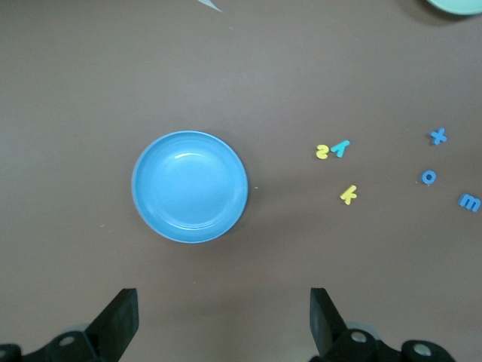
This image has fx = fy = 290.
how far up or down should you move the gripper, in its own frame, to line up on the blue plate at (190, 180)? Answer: up: 3.8 centimetres
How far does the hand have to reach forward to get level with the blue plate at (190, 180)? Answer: approximately 35.9 centimetres
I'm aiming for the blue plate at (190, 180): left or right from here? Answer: left
